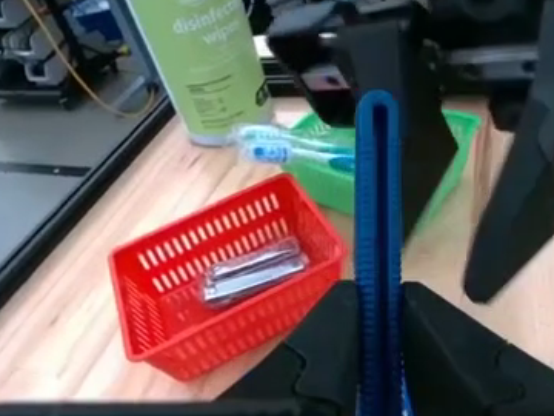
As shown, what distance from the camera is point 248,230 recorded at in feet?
1.361

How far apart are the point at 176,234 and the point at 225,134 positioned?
195 millimetres

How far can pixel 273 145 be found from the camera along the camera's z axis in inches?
15.93

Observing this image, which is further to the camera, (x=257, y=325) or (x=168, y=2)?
(x=168, y=2)

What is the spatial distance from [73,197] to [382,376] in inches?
19.58

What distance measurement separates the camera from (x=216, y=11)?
48.7cm

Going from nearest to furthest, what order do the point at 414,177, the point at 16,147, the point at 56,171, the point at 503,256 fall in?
the point at 503,256 < the point at 414,177 < the point at 56,171 < the point at 16,147

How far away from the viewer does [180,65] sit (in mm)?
514

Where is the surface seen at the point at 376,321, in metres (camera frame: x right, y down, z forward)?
(0.020, 0.023, 0.097)

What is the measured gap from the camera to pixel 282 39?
193 mm

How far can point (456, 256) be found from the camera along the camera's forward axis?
367mm

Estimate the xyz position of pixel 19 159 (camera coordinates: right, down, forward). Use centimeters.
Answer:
(-127.4, -23.9, 264.5)

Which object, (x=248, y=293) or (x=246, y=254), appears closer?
(x=248, y=293)

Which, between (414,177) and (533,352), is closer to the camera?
(414,177)

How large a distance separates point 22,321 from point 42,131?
2638 mm

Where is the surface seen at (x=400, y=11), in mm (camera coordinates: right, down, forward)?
(42, -66, 165)

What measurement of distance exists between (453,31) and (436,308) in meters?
0.115

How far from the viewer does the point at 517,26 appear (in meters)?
0.151

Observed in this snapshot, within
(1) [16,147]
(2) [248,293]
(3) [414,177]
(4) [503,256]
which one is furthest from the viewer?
(1) [16,147]

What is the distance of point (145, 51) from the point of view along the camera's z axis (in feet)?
9.301

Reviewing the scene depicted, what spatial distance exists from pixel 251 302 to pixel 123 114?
8.562 ft

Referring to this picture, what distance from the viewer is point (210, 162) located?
0.557 meters

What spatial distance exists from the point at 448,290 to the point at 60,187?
2.270 meters
